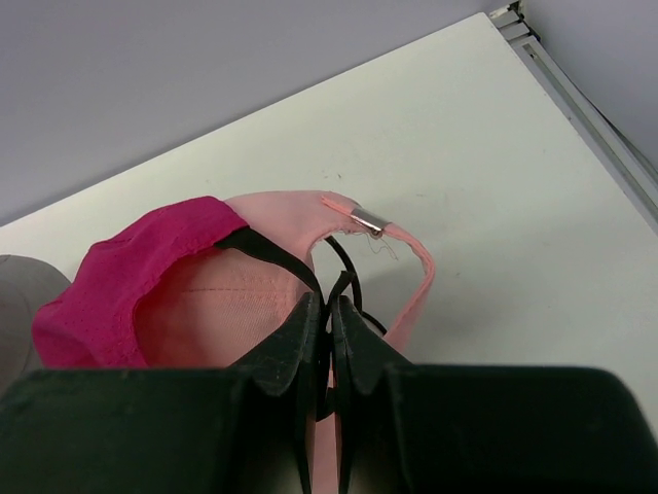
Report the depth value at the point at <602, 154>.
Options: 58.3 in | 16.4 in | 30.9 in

16.4 in

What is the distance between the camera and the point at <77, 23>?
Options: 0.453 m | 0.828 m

0.453 m

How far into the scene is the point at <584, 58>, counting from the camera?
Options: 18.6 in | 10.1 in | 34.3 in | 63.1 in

18.6 in

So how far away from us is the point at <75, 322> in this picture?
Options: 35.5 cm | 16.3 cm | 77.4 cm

16.3 cm

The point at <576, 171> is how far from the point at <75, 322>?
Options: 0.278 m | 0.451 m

0.451 m

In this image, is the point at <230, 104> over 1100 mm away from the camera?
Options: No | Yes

No

